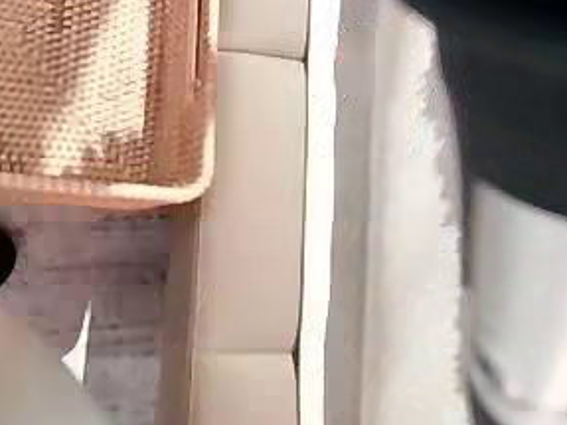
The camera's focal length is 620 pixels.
Relative to the camera, the spot at (405, 202) sits at a depth of 0.438 m.
Relative to the camera, the spot at (275, 34) sits at a depth of 0.509 m.
Relative to the camera, the spot at (184, 182) sits at a depth of 0.480 m.
